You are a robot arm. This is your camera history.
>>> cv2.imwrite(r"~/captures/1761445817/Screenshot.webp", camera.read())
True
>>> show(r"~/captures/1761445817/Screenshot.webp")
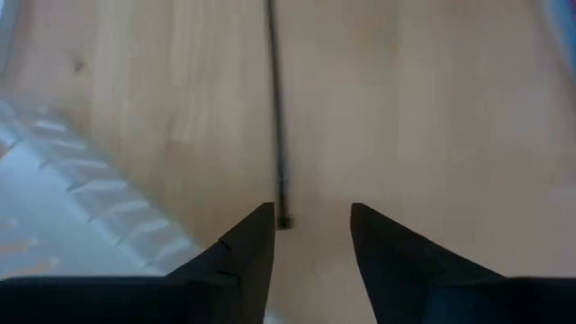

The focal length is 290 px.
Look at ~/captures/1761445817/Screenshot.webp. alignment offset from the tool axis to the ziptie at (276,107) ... 1.7 cm to the left, then 3.1 cm up.
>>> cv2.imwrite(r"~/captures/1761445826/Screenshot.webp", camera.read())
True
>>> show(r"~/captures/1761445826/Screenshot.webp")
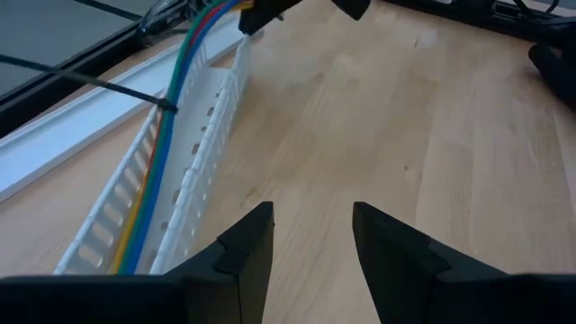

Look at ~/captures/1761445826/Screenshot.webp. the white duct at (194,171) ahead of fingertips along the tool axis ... 8.9 cm.
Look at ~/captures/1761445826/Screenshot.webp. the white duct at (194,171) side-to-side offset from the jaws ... 7.6 cm to the left.
